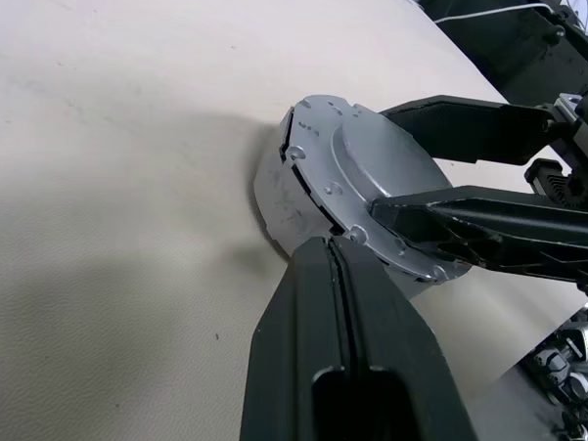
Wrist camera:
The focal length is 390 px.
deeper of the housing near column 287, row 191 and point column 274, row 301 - the housing near column 287, row 191
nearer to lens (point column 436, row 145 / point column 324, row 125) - point column 324, row 125
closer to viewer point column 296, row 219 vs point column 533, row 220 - point column 533, row 220
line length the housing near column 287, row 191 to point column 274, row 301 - 6.6 cm
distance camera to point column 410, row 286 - 12.8 cm
